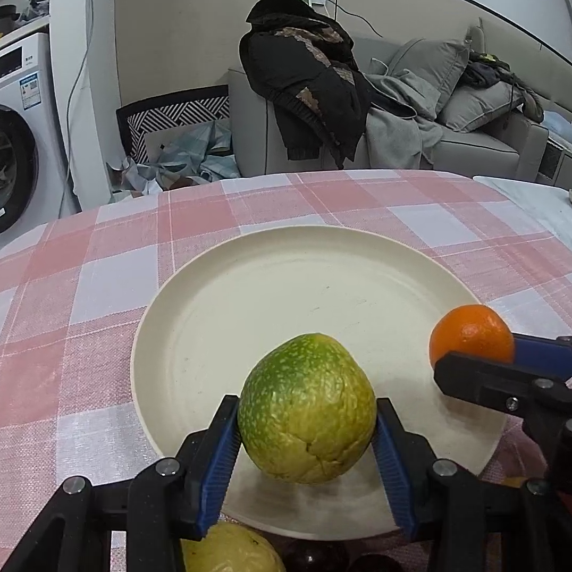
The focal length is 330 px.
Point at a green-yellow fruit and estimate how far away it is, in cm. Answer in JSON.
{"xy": [308, 409], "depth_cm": 9.0}
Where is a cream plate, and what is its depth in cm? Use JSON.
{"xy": [260, 289], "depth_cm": 20.6}
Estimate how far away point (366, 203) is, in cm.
31.6
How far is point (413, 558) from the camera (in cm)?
10.6
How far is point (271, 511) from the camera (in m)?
0.107
